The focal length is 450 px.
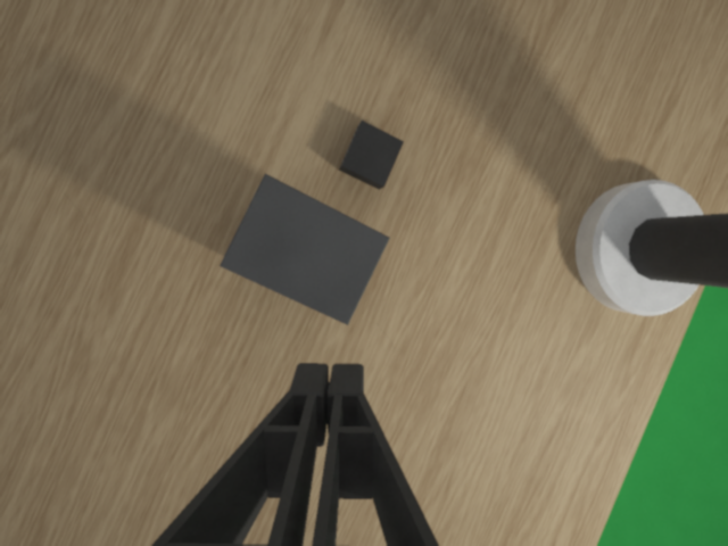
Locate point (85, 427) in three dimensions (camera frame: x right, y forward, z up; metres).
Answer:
(-0.158, 0.255, -0.088)

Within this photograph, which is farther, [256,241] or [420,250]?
[420,250]

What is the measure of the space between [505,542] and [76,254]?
0.33 meters

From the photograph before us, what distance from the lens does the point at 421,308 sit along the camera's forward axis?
288 mm

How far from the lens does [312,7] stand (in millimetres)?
265

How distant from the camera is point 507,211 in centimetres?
29.5

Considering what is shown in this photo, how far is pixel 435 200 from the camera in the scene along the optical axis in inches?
11.24

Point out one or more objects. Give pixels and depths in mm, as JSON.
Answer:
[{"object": "block", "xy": [305, 250], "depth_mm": 203}]

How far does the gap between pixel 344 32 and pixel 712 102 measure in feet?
0.87

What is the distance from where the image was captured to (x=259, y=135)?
0.26 m

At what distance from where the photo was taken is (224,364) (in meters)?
0.27

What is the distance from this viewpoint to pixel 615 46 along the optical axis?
0.994 feet

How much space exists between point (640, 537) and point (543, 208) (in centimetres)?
158.6

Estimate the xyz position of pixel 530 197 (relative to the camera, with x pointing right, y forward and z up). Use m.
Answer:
(0.111, 0.298, 0.050)

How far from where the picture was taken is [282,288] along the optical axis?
0.663 feet

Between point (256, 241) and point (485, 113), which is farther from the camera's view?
point (485, 113)

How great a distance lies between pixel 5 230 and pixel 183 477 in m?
0.17

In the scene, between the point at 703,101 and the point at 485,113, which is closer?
the point at 485,113
